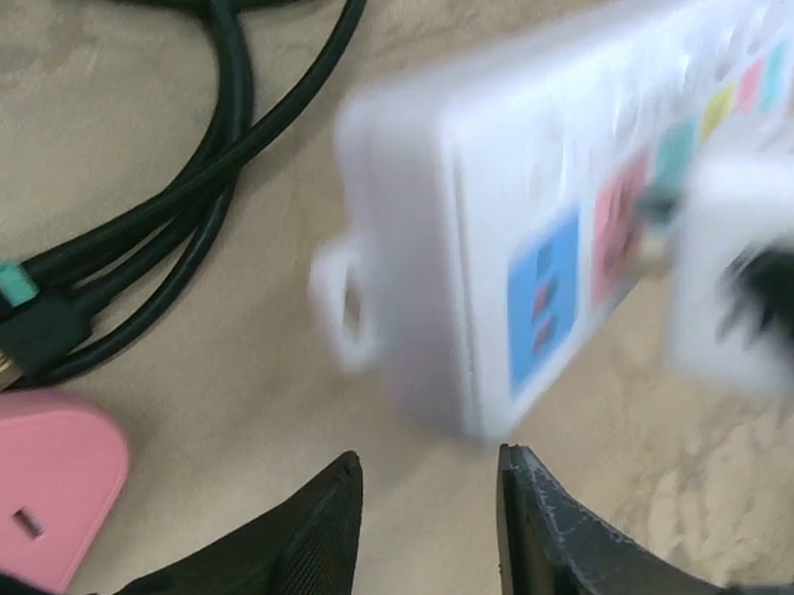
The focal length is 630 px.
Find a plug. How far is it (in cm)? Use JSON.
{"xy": [37, 337], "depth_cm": 15.0}
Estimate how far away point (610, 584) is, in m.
0.075
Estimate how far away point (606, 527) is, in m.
0.098
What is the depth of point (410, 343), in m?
0.131
